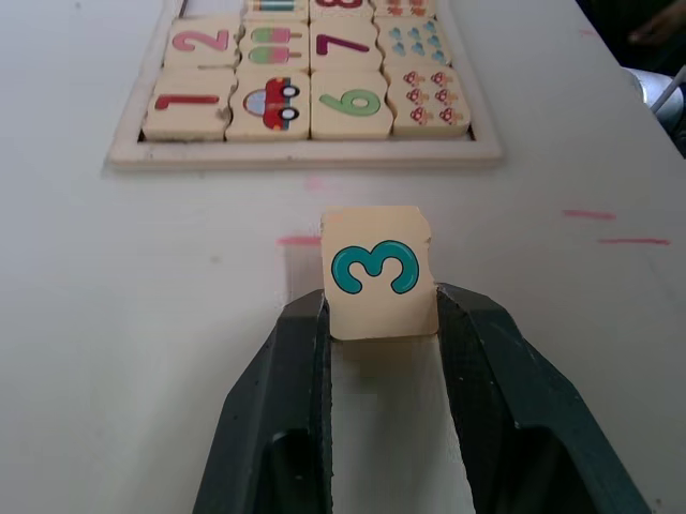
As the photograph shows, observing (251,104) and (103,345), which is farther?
(251,104)

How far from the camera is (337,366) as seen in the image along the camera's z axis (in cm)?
10.4

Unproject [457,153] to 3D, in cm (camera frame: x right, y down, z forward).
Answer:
(3.9, -3.5, 14.4)

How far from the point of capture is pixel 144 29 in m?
0.175

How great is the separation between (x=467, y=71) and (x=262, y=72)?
3.23 inches

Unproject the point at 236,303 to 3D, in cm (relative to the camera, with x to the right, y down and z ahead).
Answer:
(-2.7, 1.2, 11.0)

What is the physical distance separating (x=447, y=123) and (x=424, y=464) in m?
0.110

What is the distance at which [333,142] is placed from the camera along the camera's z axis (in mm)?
142

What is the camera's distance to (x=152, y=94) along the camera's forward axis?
5.87 inches

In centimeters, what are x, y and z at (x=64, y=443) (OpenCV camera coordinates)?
(-5.9, 4.0, 9.0)

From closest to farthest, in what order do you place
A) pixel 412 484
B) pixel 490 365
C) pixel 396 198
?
pixel 490 365
pixel 412 484
pixel 396 198

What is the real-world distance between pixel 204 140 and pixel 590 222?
0.417ft

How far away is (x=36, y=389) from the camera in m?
0.095

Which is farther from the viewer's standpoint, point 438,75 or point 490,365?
point 438,75

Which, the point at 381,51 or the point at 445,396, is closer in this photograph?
the point at 445,396

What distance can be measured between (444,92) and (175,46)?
0.106 m

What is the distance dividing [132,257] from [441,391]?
8.8cm

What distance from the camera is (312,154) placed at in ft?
0.457

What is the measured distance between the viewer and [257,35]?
6.75 inches

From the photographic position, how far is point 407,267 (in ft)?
0.333

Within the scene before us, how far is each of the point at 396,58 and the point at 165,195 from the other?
10.5 cm

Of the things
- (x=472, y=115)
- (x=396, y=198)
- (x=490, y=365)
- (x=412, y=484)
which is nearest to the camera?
(x=490, y=365)

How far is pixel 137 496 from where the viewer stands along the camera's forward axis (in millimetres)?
85
